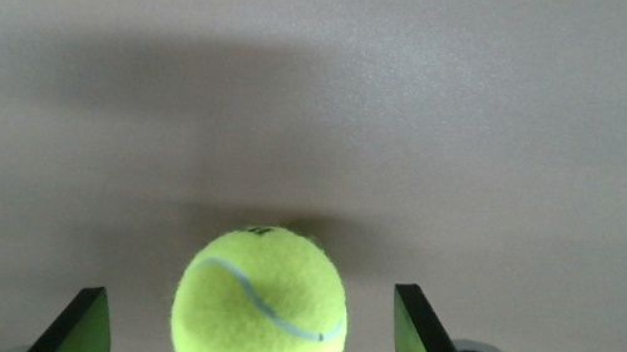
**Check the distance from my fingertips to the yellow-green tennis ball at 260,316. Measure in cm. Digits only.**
0.8

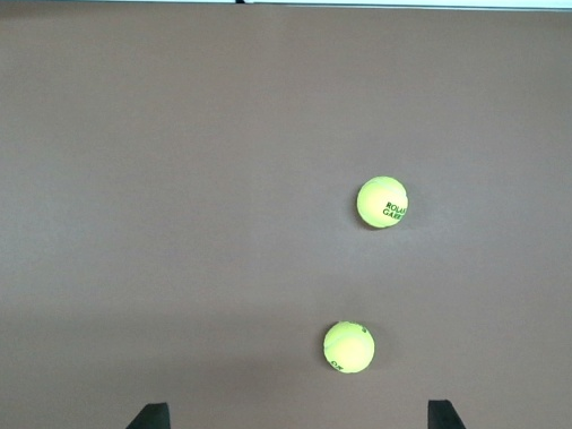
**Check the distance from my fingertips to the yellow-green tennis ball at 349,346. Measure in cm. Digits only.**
40.7

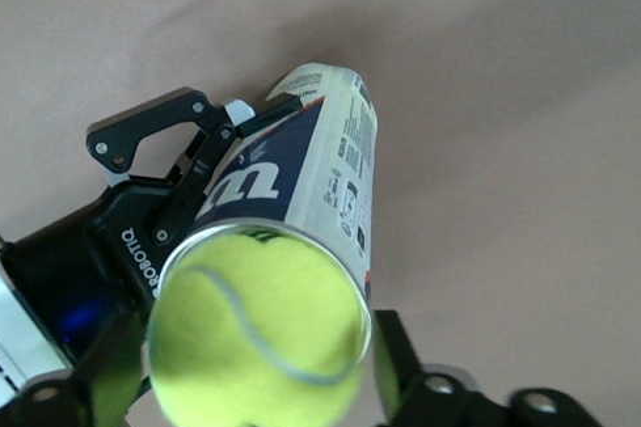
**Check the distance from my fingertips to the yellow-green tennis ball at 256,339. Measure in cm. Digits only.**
2.3

